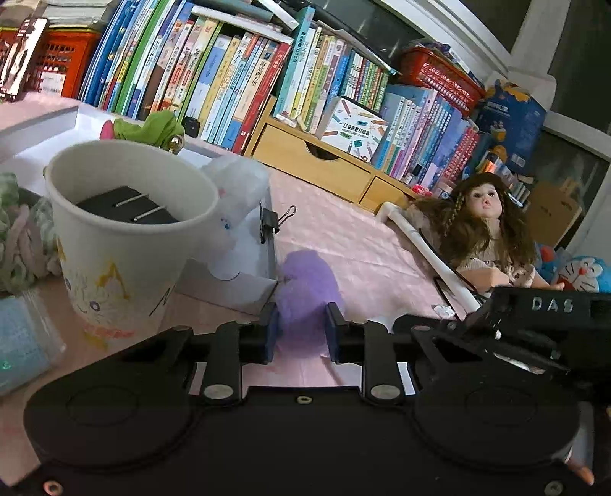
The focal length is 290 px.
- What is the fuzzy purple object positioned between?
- It is between the two black gripper fingers.
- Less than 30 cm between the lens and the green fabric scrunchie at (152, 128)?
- yep
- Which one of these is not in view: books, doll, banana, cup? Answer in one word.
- Banana
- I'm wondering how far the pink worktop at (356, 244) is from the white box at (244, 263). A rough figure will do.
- It's about 21 cm.
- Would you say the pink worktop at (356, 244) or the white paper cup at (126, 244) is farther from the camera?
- The pink worktop, I'd say.
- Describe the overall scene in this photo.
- A black robotic gripper reaches over a table with a pink cover, where a paper cup and some small soft items sit. Behind them are rows of books, a wooden unit with drawers and a long-haired doll. Dark window panes with white frames are visible at the upper right.
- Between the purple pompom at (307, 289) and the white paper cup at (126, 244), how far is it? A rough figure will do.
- Just about 10 cm.
